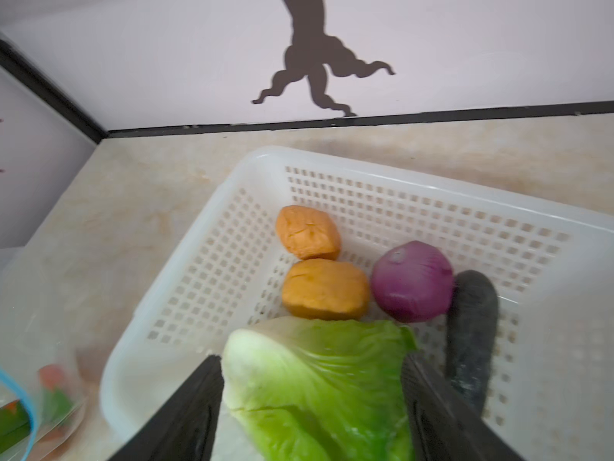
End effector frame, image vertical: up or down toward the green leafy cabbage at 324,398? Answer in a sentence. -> It has to go down to point at the green leafy cabbage at 324,398.
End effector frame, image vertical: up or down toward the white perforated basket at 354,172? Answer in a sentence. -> It has to go up to point at the white perforated basket at 354,172.
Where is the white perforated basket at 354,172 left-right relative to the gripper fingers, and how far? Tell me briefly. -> About 0.044 meters right, I think.
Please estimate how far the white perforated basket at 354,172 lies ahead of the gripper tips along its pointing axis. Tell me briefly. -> Close to 0.175 meters.
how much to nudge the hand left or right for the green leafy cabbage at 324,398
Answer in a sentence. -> It's 0.010 meters right.
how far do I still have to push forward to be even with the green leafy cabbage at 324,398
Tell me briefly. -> Still 0.038 meters.
